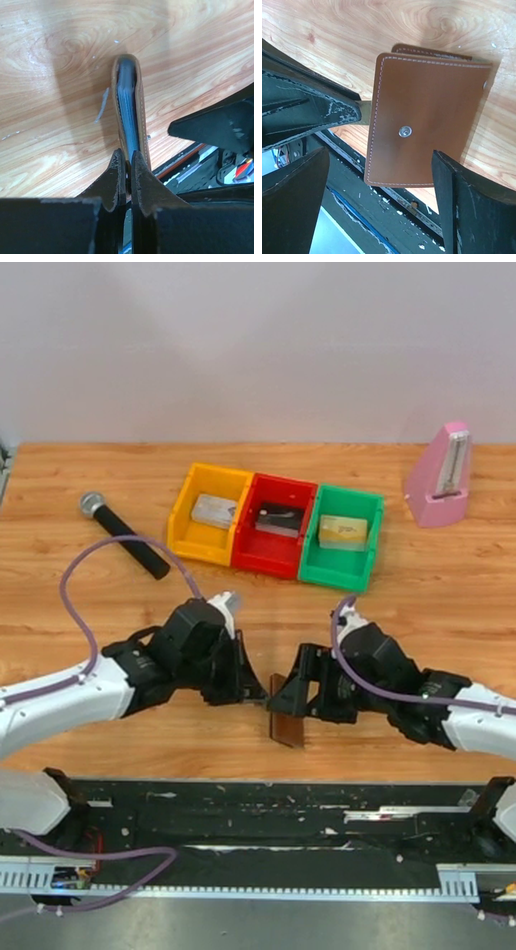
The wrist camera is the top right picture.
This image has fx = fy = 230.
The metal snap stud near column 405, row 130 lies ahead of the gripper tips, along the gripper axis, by 1.9 cm.
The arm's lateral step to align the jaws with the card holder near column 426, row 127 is 3.3 cm to the right.
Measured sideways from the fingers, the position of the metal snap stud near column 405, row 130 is 1.8 cm to the right.
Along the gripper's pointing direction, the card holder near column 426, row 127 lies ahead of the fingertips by 2.2 cm.
